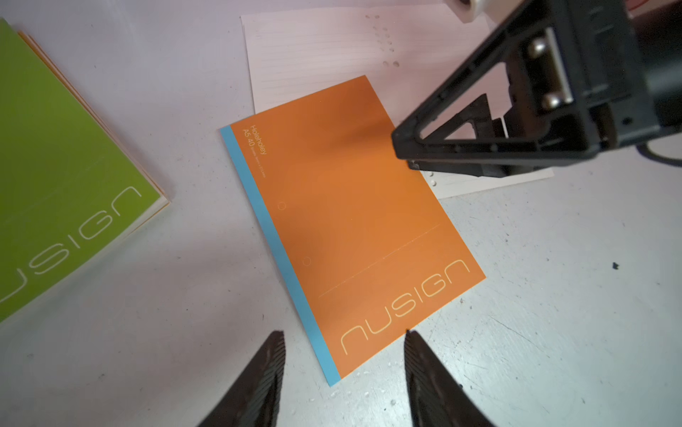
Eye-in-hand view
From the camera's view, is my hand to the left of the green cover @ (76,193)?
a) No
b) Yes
a) No
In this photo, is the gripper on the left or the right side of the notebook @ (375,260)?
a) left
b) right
a) left
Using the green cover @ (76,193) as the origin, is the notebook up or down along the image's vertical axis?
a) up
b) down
b) down
